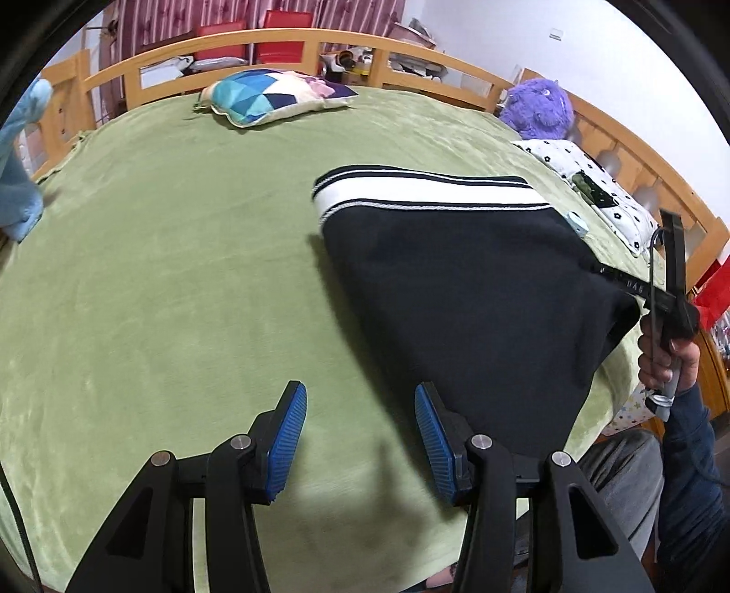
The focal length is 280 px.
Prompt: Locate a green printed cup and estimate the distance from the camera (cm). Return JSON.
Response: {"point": null, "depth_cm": null}

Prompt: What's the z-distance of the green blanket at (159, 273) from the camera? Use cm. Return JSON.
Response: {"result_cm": 22.4}

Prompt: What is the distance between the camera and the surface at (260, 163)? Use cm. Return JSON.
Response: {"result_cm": 37.0}

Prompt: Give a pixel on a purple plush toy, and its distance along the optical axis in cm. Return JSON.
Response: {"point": [539, 106], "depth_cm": 80.0}

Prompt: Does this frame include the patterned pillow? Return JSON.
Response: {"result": true}

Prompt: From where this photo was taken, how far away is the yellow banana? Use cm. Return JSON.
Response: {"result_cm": null}

